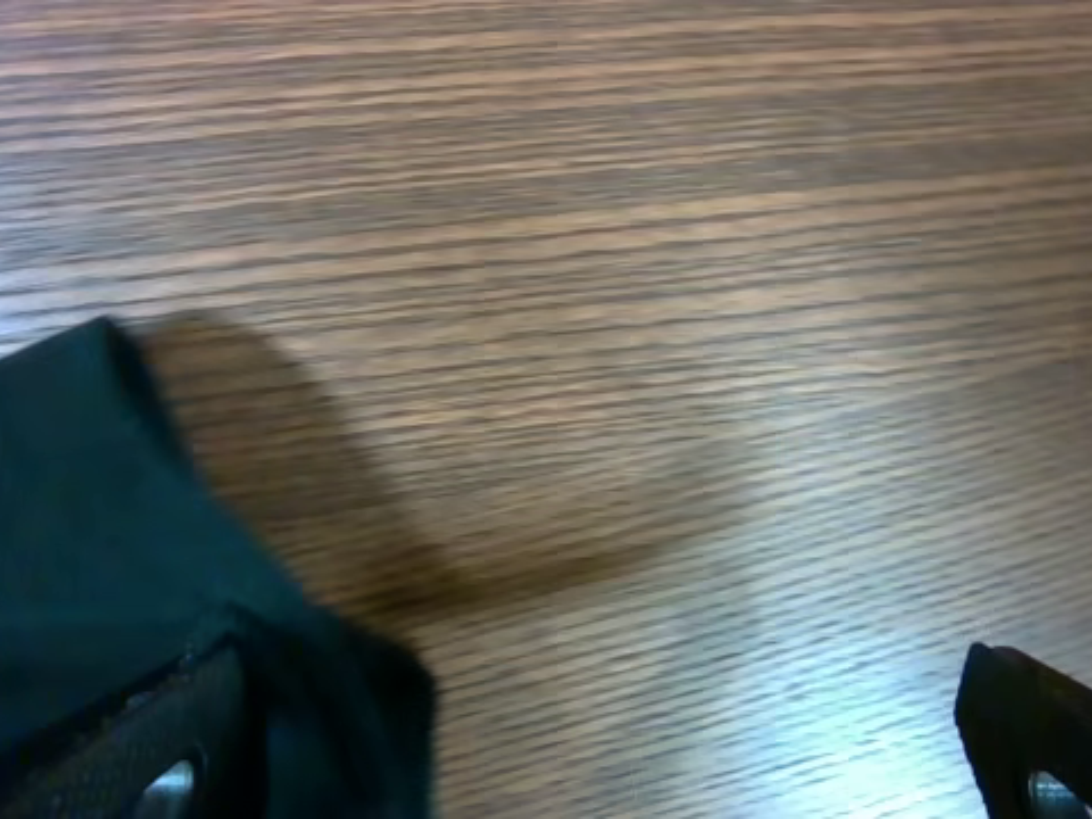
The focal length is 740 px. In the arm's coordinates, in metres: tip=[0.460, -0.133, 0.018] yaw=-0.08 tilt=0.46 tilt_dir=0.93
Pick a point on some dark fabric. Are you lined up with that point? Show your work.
Dark fabric: pixel (87, 572)
Going straight down, the gripper lands at: (582, 614)
Gap right in the picture ≈ -0.071 m
Gap up in the picture ≈ 0.010 m
Picture right, in the arm's axes = (cos(yaw), sin(yaw)) = (cos(-0.08), sin(-0.08)) = (0.997, -0.080)
Picture up, in the arm's axes = (-sin(yaw), cos(yaw)) = (0.080, 0.997)
Move = gap right × picture right + gap up × picture up = -0.071 × (0.997, -0.080) + 0.010 × (0.080, 0.997) = (-0.070, 0.016) m
Target = tip + move = (0.460, -0.133) + (-0.070, 0.016) = (0.390, -0.117) m
Length of the move = √((-0.070)² + 0.016²) = 0.072 m
Lined up (within 0.02 m)? 0.072 ≥ 0.02, so no
